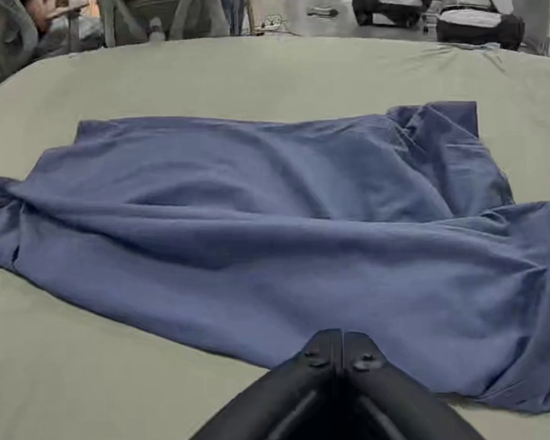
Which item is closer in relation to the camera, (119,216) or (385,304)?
(385,304)

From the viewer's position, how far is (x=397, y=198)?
0.31m

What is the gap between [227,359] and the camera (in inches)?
9.18

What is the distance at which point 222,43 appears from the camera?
92.2cm

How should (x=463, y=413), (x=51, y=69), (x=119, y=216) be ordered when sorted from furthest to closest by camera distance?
(x=51, y=69)
(x=119, y=216)
(x=463, y=413)

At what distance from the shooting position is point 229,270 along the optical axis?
0.939 ft

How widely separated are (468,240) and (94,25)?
1939 mm

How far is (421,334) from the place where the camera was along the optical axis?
8.47 inches

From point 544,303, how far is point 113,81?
2.872 ft

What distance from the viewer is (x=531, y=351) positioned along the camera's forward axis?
0.18 m

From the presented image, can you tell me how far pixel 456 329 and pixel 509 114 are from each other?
0.43 meters

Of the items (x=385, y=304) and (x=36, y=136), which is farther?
(x=36, y=136)

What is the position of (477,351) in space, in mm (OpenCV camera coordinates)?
(124, 88, 195)

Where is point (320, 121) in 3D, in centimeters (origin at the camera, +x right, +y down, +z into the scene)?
(5.9, -12.9, 45.9)

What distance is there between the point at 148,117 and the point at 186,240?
1.052 ft

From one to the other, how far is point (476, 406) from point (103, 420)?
0.776 feet

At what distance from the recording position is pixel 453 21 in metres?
2.16

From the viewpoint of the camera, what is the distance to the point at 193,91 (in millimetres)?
628

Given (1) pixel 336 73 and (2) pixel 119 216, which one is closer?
(2) pixel 119 216

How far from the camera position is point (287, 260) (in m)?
0.28

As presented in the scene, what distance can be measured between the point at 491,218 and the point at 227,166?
278 millimetres

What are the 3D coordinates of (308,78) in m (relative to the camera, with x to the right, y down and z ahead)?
(0.058, -0.263, 0.634)

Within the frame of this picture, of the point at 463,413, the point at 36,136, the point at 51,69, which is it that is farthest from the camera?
the point at 51,69
